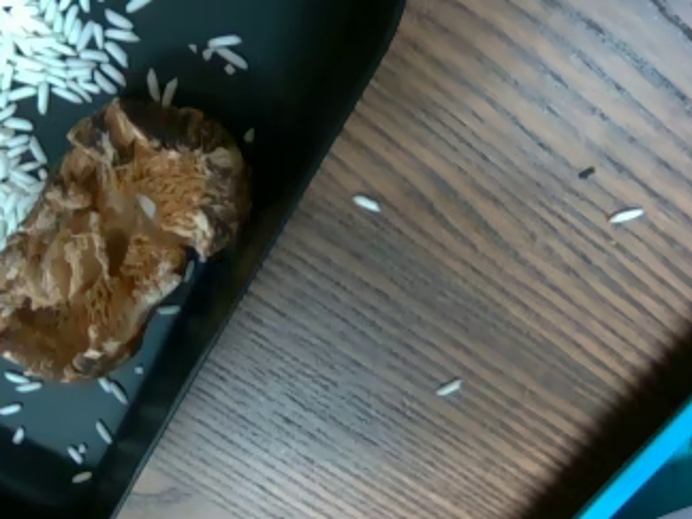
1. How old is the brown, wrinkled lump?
The photo can't show how old the brown lump is.
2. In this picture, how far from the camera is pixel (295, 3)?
142 millimetres.
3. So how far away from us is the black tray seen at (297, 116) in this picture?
149 millimetres.
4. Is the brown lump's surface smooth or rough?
Its surface is rough and wrinkled.
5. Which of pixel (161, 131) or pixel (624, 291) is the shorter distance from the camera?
Pixel (161, 131).
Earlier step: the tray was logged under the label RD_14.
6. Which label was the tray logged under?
RD_14
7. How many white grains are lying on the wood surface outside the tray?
Three grains
